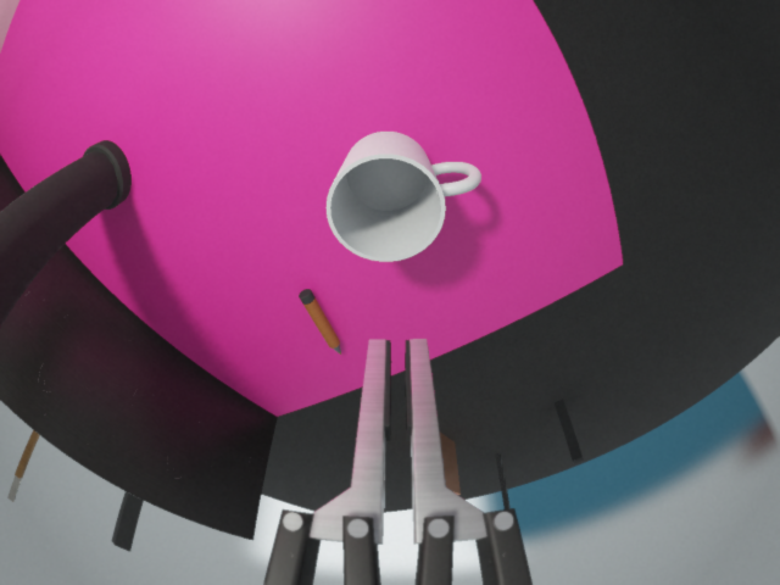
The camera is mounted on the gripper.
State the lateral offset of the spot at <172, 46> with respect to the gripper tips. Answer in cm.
left: 22.2
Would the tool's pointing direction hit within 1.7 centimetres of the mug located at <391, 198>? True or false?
false
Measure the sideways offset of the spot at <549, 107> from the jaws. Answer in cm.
right: 14.8
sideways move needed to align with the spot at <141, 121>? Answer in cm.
left: 28.0
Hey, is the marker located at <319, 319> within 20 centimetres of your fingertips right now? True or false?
false
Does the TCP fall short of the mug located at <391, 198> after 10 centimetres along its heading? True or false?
true
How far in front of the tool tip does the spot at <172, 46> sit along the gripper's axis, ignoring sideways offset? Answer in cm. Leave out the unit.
22.8
